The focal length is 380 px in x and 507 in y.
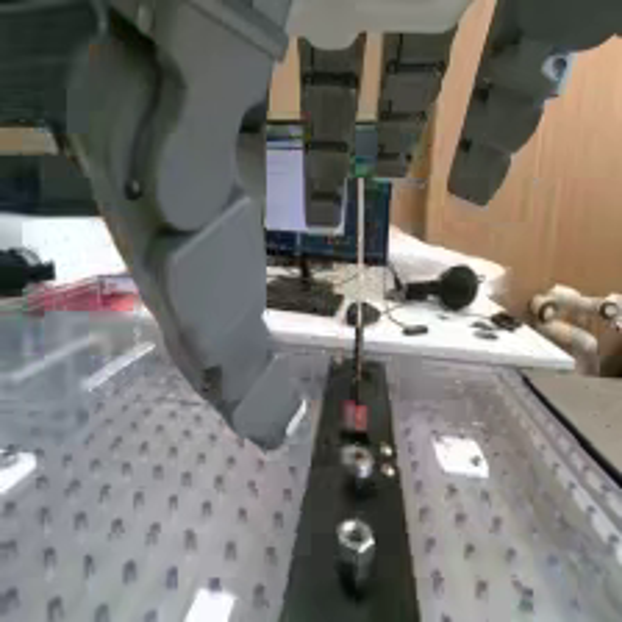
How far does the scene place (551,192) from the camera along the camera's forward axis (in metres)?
2.555

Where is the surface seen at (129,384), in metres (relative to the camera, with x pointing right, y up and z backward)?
(-0.202, -0.061, -0.411)

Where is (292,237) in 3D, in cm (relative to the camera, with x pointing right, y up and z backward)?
(-7.0, 17.2, -120.7)

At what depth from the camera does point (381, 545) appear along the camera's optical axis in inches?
8.94

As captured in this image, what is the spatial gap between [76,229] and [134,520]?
1.252 metres

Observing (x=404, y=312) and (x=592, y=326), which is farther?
(x=592, y=326)

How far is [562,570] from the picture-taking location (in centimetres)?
22.9

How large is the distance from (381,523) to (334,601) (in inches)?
2.35

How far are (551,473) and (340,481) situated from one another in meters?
0.182

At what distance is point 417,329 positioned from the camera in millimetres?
897

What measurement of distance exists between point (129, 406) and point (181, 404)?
0.162ft

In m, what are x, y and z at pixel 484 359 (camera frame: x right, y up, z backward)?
(0.363, -0.081, -0.813)

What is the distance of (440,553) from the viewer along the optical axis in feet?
0.766

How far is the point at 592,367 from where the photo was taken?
2548 millimetres

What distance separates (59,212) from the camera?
47.71 inches

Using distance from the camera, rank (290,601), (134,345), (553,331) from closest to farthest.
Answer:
1. (290,601)
2. (134,345)
3. (553,331)

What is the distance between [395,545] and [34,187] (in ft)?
4.471

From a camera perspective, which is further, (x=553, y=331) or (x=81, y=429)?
(x=553, y=331)

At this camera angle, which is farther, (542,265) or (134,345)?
(542,265)

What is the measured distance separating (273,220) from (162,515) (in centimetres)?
102.3

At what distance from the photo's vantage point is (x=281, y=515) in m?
0.255

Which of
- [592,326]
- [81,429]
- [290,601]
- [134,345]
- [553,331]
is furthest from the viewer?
[592,326]

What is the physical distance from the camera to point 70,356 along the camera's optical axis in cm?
46.2
